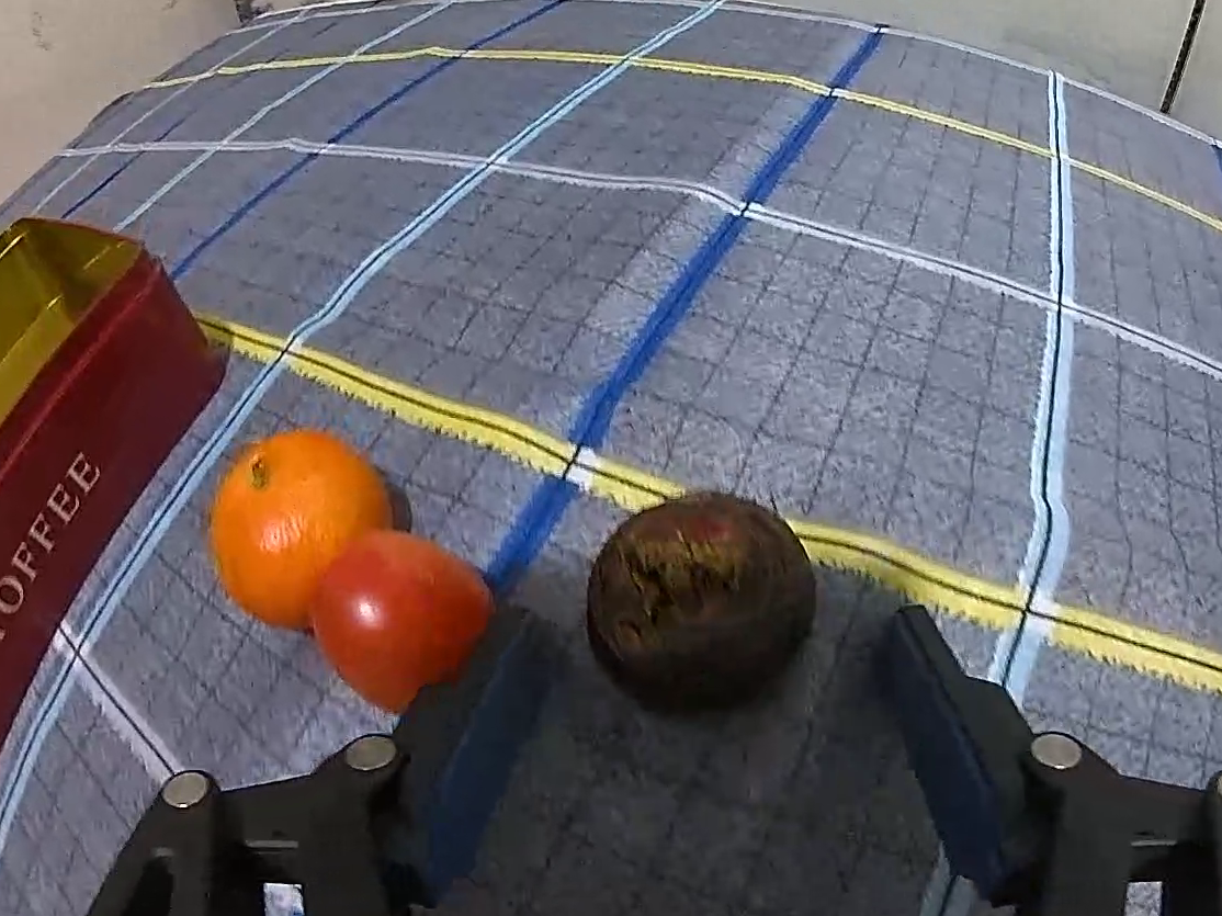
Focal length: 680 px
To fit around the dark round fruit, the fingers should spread 39 mm.
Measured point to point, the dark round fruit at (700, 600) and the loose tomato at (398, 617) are 49 mm apart.
